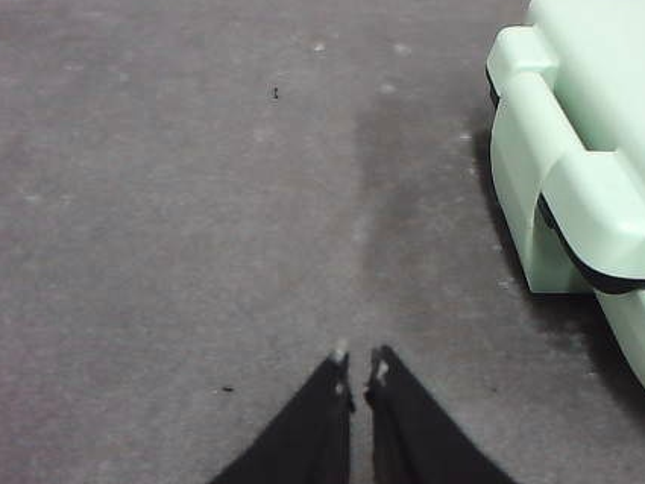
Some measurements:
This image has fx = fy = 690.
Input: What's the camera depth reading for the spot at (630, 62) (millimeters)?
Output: 290 mm
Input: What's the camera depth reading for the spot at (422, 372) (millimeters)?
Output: 269 mm
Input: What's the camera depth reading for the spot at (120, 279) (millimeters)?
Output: 307 mm
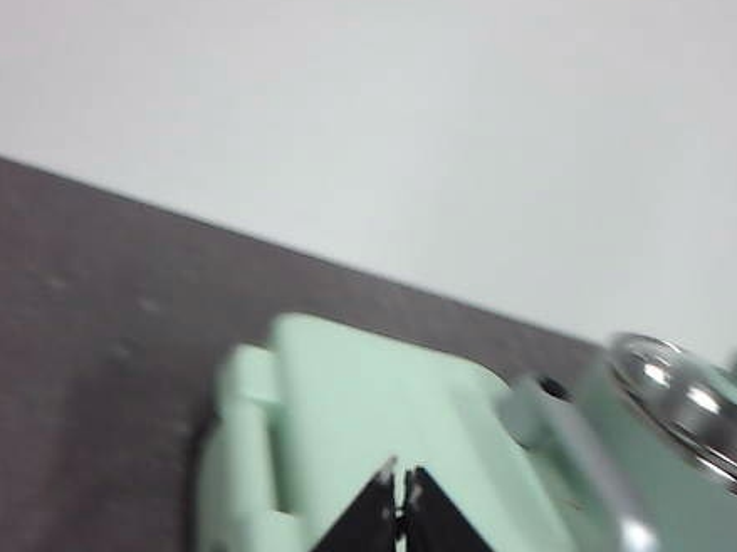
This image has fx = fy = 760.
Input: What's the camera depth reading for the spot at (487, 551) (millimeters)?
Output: 92 mm
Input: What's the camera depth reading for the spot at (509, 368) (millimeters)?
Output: 744 mm
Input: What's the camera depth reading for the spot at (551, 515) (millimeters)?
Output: 373 mm
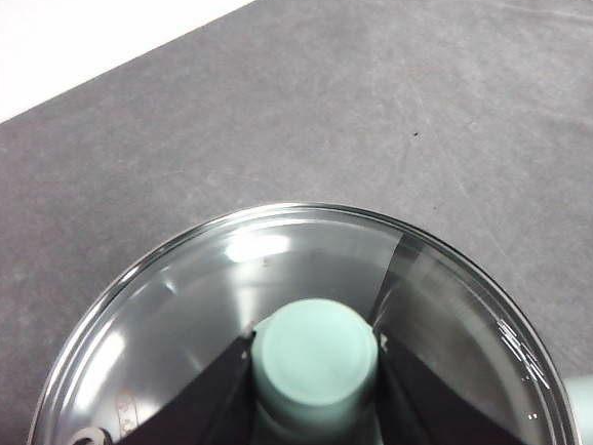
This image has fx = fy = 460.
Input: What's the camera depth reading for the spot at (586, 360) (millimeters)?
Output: 296 mm
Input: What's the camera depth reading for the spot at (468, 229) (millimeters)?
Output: 362 mm
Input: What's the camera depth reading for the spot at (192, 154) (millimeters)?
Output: 413 mm
